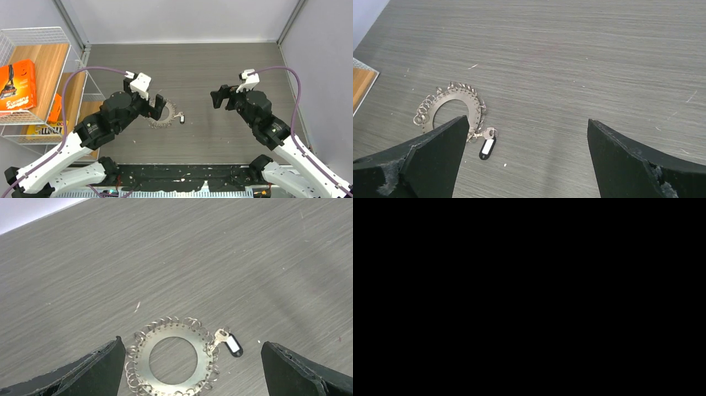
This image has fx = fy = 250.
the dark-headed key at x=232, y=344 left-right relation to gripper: right
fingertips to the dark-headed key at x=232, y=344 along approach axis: 0.165 meters
